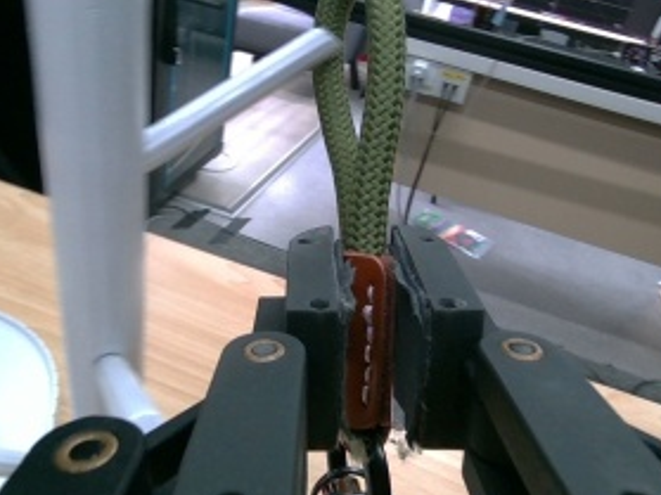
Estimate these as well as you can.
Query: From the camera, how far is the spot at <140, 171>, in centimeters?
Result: 10.4cm
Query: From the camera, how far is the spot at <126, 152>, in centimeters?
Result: 9.8cm
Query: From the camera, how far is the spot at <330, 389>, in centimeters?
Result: 8.0cm
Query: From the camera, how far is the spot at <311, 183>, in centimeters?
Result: 223.3cm
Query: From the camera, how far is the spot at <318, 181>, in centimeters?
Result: 226.6cm
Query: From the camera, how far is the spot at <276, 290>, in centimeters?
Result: 39.8cm
